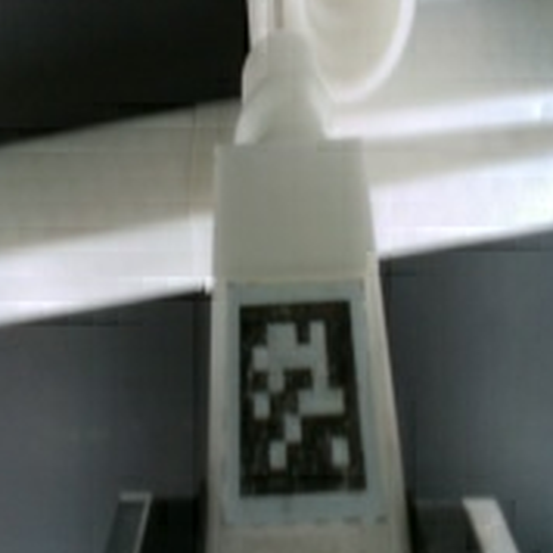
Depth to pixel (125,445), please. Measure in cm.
Somewhere near 29.1cm.
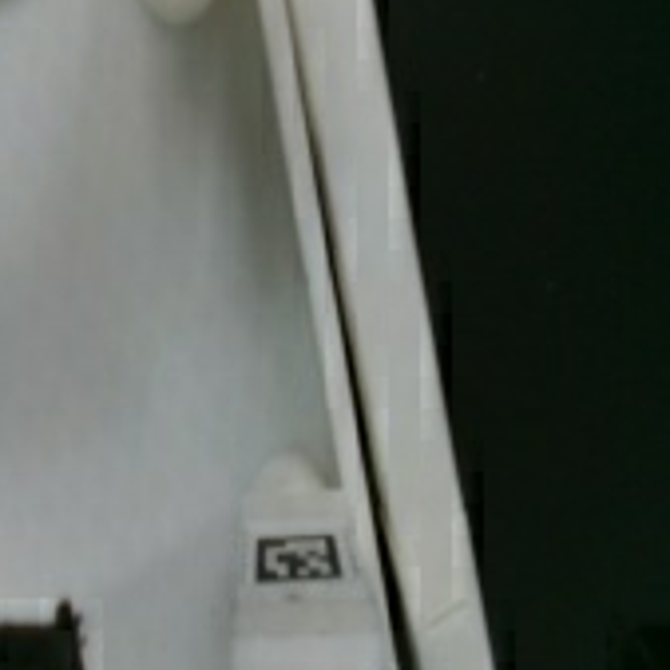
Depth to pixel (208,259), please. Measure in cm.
Somewhere near 20.0cm.
